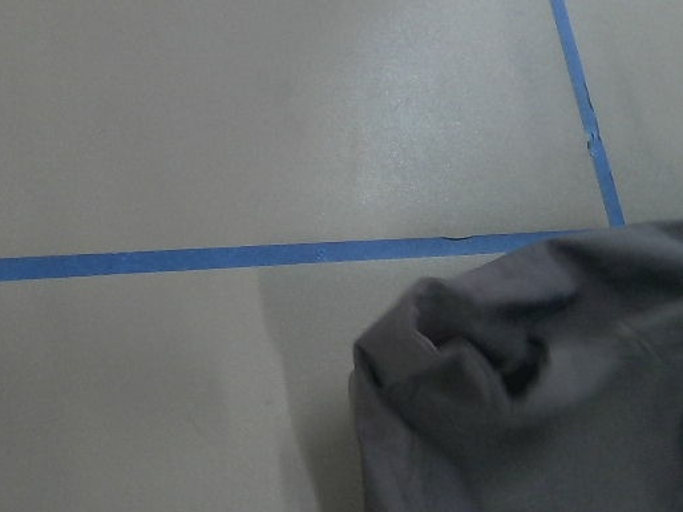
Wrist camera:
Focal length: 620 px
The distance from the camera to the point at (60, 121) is 28.9 centimeters.
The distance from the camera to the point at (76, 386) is 25.7 centimeters.
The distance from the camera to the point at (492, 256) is 31.8 centimeters.
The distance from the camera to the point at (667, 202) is 35.4 centimeters.
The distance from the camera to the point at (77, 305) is 26.6 centimeters.
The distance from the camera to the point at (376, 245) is 30.5 centimeters.
